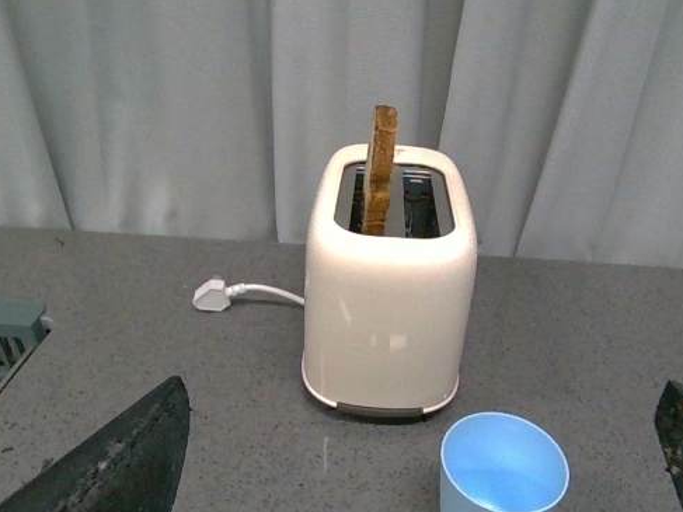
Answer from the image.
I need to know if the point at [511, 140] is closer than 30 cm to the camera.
No
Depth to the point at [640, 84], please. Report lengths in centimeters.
Approx. 59.7 cm
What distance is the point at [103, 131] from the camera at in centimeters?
Approx. 70.6 cm
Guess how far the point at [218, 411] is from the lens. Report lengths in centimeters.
Approx. 47.7 cm
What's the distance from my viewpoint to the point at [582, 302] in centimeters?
Approx. 64.1 cm
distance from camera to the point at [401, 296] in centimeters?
Approx. 40.2 cm
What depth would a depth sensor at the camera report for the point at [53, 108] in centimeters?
Approx. 69.9 cm
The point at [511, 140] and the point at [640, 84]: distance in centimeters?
Approx. 14.5 cm
